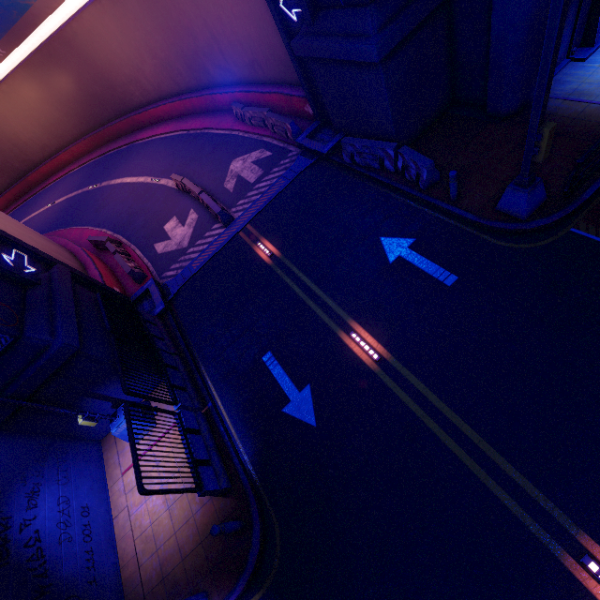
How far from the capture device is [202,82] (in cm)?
2062

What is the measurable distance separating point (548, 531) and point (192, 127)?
27013 mm

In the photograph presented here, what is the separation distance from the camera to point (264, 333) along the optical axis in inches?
416

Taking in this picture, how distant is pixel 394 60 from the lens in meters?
9.14

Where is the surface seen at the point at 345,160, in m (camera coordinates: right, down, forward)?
(1.90, -5.83, 12.56)

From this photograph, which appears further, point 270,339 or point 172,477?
point 270,339

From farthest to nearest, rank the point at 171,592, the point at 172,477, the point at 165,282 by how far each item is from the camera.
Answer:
the point at 165,282 → the point at 171,592 → the point at 172,477

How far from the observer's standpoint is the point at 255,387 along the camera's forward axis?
382 inches

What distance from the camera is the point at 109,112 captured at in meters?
27.8

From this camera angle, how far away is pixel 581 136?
8609 millimetres

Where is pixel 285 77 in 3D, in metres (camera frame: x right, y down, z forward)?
(-0.74, -11.39, 15.34)

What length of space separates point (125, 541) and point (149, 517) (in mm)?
1020

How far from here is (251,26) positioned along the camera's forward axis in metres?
14.1

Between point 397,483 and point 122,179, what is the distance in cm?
2768

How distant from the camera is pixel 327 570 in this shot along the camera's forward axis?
670 centimetres

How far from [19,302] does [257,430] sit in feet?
26.7

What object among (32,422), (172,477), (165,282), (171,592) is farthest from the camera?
(165,282)

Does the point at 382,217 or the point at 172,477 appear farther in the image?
the point at 382,217

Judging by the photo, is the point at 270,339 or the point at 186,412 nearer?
the point at 186,412

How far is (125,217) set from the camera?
804 inches

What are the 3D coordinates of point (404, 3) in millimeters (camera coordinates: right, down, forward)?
(2915, -8276, 8367)

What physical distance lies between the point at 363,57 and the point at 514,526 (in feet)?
39.8

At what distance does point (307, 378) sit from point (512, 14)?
11287 millimetres
